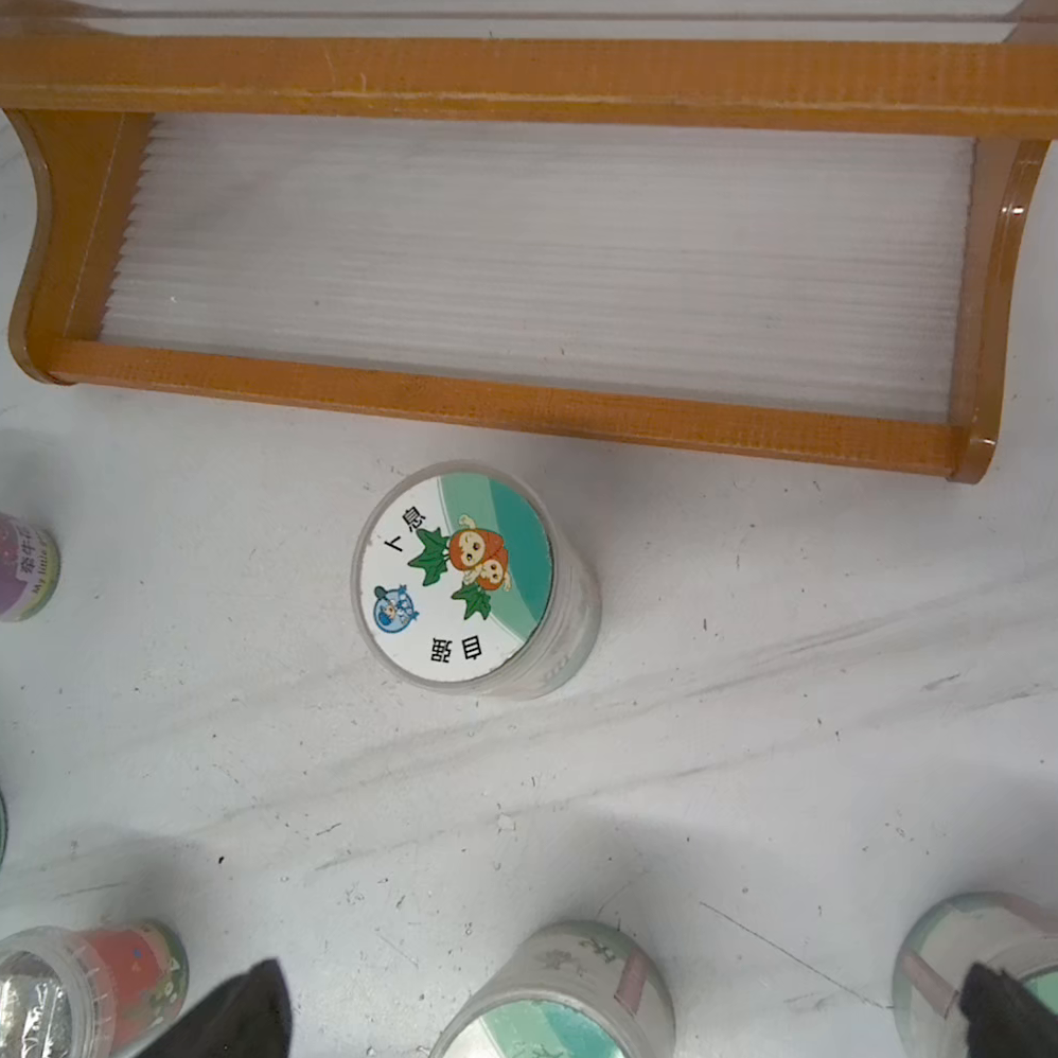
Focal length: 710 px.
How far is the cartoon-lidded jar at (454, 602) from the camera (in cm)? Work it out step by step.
Physical size ≈ 8.0 cm
Edge pixels: (380, 659), (555, 527)
Size in the image = √((555 - 380)² + (659 - 527)²) = 219 px
Depth = focal length · physical size / size in the image = 710 · 8.0 / 219 = 25.9 cm
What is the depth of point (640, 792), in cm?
32.9
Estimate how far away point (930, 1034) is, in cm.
24.6
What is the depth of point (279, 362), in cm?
37.7
